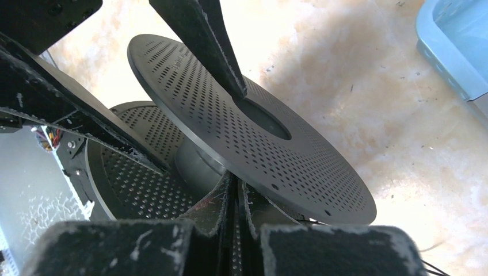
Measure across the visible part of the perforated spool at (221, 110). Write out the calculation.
Actual size ≈ 15.4 cm
Edge pixels: (130, 42), (370, 222)
Size in the image = √((370 − 130)² + (222 − 42)²) = 300 px
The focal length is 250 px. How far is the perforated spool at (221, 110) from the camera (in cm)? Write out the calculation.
Depth = focal length × actual size / size in the image = 250 × 15.4 / 300 = 12.8 cm
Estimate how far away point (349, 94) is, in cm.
25.2
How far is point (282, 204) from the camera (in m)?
0.100
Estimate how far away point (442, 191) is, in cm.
22.3
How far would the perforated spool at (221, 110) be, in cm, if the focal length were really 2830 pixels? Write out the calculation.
Depth = focal length × actual size / size in the image = 2830 × 15.4 / 300 = 145.3 cm
